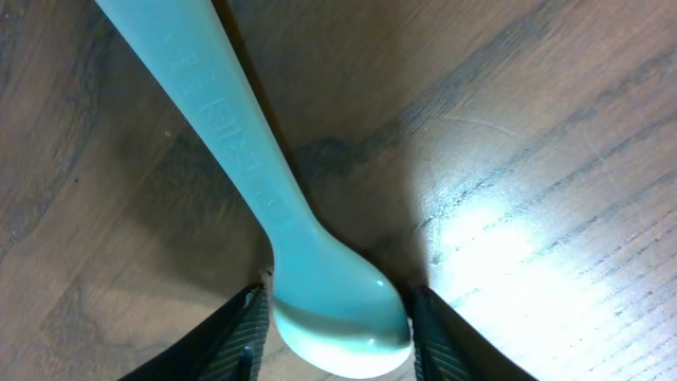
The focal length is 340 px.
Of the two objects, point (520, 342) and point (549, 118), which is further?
point (520, 342)

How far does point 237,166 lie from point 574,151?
75 millimetres

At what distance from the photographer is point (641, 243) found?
0.087m

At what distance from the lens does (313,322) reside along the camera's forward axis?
8.9 cm

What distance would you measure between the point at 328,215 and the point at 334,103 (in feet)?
0.089

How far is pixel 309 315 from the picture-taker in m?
0.089

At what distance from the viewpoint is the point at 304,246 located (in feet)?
0.271

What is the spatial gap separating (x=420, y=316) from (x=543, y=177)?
4.4 centimetres

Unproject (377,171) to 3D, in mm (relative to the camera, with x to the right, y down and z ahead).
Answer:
(10, -4, 79)

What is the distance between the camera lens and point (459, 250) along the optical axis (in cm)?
8.8

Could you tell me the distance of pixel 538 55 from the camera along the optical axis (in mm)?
68

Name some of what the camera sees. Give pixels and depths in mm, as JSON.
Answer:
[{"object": "light teal spoon", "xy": [244, 159], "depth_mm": 74}]

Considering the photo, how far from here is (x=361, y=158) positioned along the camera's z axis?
7.8cm

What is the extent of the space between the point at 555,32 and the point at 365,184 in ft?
0.159

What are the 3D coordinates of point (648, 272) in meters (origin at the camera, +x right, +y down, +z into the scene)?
(0.083, 0.022, 0.090)

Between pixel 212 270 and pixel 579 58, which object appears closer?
pixel 579 58

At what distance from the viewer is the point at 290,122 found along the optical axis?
74 millimetres
